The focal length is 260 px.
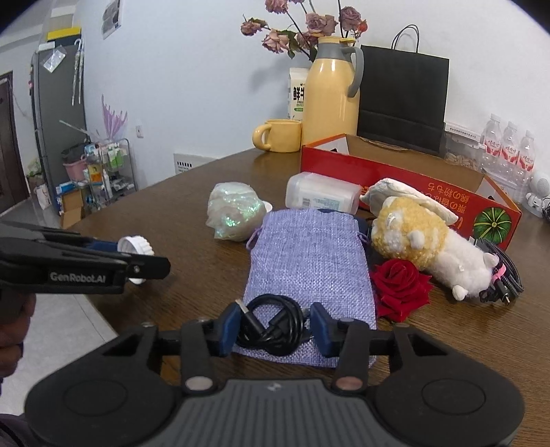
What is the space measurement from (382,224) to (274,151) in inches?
19.04

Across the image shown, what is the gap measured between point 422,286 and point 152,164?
5.428 ft

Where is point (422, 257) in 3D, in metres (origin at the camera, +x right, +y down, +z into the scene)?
(0.118, 0.008, 0.182)

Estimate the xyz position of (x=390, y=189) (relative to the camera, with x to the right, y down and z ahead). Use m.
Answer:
(0.111, -0.056, 0.225)

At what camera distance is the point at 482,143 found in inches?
19.78

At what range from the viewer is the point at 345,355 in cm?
7.1

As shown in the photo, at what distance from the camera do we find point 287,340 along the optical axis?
15.2 cm

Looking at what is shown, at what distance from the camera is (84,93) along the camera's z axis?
1.63 meters

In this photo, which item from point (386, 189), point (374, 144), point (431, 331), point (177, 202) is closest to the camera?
point (431, 331)

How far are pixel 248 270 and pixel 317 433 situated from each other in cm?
19.9

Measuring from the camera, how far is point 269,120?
2.048ft

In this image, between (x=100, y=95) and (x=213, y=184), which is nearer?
(x=213, y=184)

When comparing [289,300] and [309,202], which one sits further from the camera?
[309,202]

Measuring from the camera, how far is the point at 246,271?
0.769 ft

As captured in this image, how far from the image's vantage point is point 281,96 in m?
0.82

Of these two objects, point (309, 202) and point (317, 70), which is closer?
point (309, 202)

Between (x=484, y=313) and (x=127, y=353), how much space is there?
279mm

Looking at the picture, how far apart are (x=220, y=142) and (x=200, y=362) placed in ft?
3.78

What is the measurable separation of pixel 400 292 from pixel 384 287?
0.52 inches

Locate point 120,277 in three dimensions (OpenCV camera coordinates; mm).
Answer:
(-90, 17, 128)

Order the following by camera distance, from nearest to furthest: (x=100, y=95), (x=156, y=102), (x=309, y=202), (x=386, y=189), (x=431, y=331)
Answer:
1. (x=431, y=331)
2. (x=386, y=189)
3. (x=309, y=202)
4. (x=156, y=102)
5. (x=100, y=95)

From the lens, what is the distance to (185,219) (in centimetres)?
31.6

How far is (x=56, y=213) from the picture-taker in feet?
5.59
